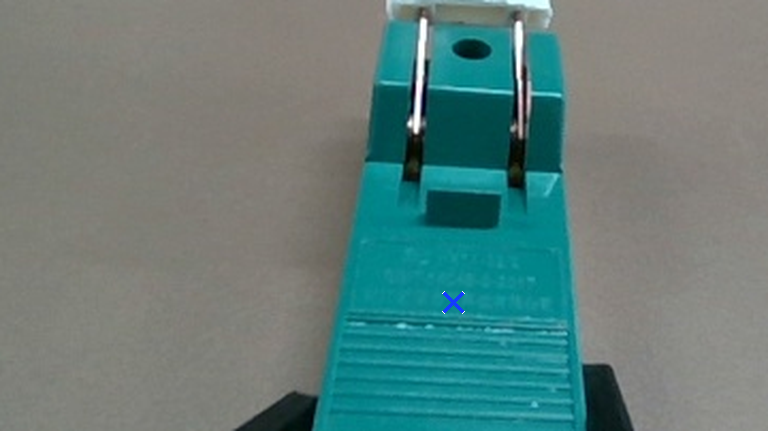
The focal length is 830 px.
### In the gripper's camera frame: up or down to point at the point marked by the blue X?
Go up to aim at the point marked by the blue X.

